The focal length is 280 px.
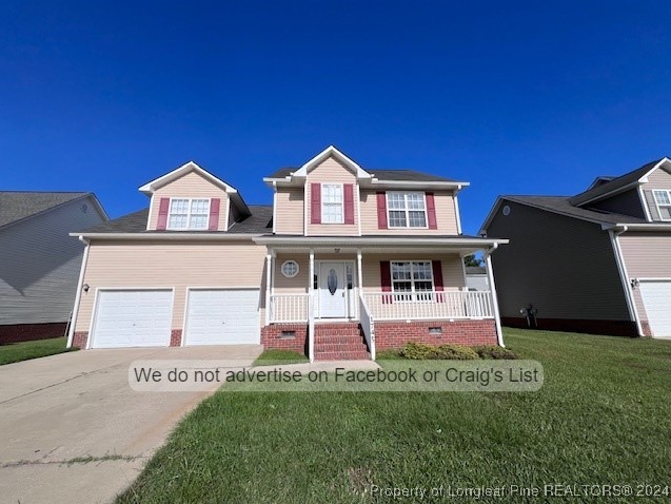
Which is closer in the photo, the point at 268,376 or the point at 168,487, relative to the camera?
the point at 168,487

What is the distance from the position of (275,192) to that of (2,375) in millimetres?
8739

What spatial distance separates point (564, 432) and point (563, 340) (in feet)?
30.1

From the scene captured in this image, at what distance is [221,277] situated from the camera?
35.5 feet

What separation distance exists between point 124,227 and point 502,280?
814 inches

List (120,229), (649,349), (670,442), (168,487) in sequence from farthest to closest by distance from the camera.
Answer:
(120,229) > (649,349) > (670,442) > (168,487)

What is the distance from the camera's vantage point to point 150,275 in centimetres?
1066

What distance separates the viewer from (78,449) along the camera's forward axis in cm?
295

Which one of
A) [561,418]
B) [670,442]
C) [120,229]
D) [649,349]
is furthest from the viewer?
[120,229]

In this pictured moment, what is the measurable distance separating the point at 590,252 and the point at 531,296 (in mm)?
3964

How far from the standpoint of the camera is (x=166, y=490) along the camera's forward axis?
225 cm

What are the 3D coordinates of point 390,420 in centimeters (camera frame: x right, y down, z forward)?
(70, 214, 353)

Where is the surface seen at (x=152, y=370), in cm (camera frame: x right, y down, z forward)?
(-430, 278, 652)

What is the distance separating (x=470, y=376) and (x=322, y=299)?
5514 millimetres

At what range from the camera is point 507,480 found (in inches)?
93.4

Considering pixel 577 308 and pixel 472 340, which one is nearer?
pixel 472 340

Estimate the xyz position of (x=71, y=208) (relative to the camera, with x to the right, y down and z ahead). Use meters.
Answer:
(-15.34, -2.54, 16.12)

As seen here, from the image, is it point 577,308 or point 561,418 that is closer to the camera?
point 561,418

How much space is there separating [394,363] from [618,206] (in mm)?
15006

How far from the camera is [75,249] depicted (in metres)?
15.9

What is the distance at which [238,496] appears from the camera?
2.19m

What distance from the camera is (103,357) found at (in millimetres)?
8261

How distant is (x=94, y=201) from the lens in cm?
1787
